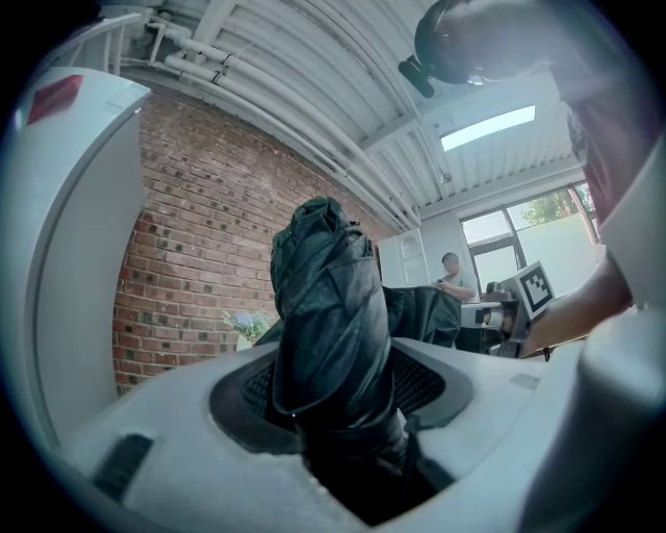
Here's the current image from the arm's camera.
> I'd like the distance from the camera to pixel (350, 160). Give it in m.
Looks like 1.49 m.
> I'd like the distance from the camera to pixel (300, 191). Give it in m.
Looks like 1.28 m.
> I'd like the distance from the camera to pixel (453, 239). Give it in m.
Looks like 2.43 m.
